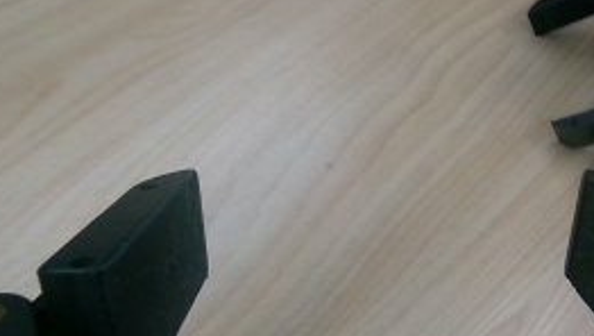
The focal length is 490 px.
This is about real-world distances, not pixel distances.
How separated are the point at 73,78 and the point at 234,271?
0.127m

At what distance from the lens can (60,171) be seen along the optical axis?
234mm

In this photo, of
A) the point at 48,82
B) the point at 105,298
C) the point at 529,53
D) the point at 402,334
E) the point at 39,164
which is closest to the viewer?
the point at 105,298

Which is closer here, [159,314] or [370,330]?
[159,314]

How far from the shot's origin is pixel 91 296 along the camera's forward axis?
7.3 centimetres

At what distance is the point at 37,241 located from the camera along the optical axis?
8.53 inches

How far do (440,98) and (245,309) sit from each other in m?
0.155

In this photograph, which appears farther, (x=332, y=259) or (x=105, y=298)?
(x=332, y=259)

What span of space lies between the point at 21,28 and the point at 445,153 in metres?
0.224

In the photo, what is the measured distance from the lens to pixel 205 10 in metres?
0.287

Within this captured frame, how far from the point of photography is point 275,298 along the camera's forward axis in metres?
0.210

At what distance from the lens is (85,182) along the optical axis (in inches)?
9.12

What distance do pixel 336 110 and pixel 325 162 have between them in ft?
0.106

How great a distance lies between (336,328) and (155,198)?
0.133m

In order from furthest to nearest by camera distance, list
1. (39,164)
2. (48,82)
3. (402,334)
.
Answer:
(48,82) → (39,164) → (402,334)

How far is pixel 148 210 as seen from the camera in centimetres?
9.0

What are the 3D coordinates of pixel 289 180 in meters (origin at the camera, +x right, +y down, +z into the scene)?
(-0.003, 0.006, 0.238)

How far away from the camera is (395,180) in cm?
24.2

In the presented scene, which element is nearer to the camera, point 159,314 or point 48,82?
point 159,314

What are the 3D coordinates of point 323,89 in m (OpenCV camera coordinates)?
(0.015, -0.041, 0.267)

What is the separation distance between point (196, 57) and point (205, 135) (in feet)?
0.156

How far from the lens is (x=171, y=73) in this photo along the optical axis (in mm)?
264

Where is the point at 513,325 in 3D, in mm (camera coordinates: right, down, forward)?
(99, 72, 209)
